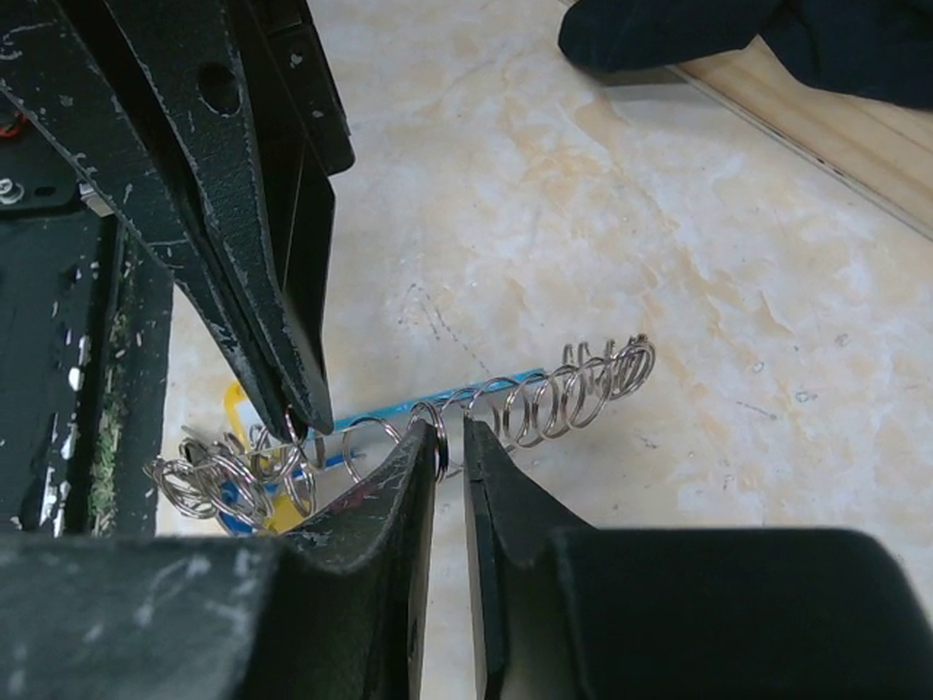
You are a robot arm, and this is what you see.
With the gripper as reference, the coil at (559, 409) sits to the right.
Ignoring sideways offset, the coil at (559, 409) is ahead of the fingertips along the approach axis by 7.2cm.
